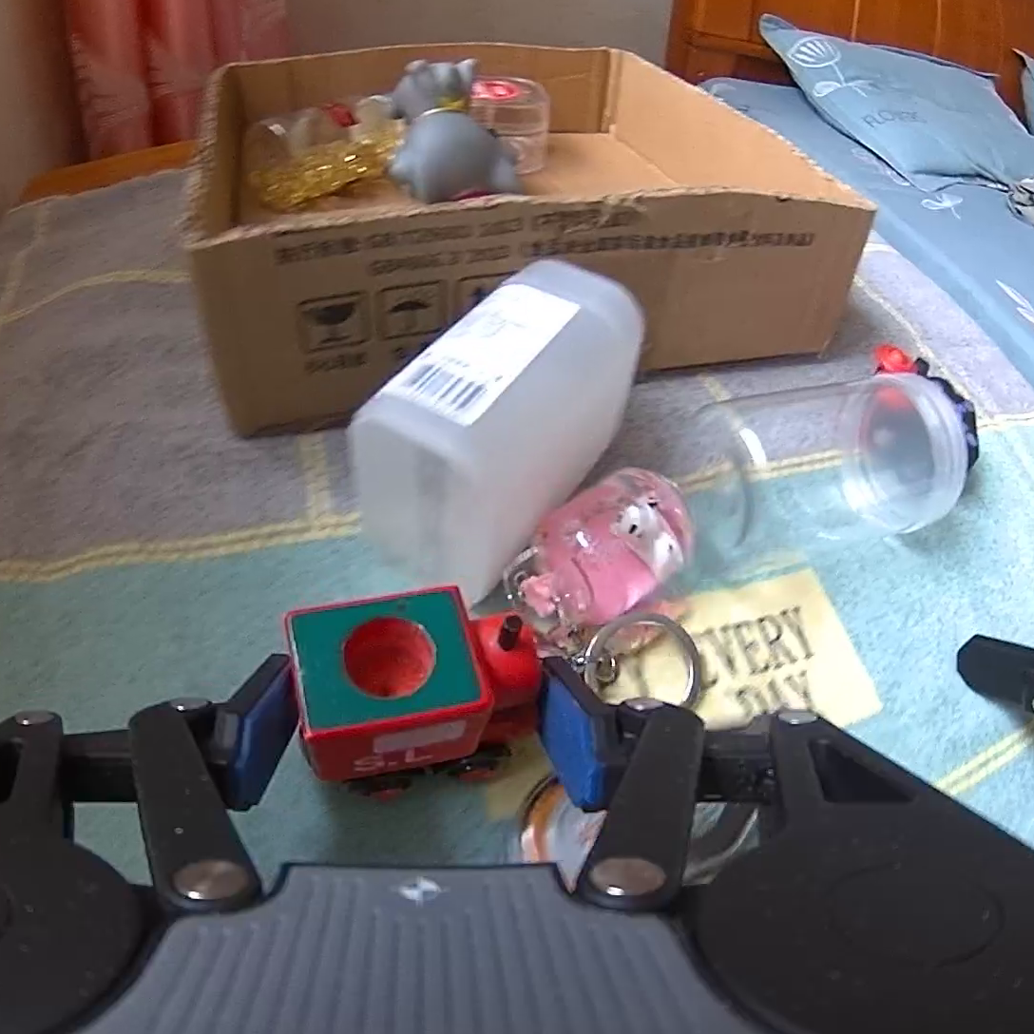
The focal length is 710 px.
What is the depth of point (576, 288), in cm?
18.6
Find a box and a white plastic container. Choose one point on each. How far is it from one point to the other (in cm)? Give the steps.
Box: pixel (736, 244), depth ≈ 21.6 cm
White plastic container: pixel (492, 425), depth ≈ 16.6 cm
Difference in the image plane ≈ 11.6 cm
Depth difference = 21.6 - 16.6 = 5.0 cm
Distance = √(difference in the image plane² + depth difference²) = √(11.6² + 5.0²) = 12.6 cm
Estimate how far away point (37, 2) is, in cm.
41.8
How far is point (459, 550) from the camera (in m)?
0.18
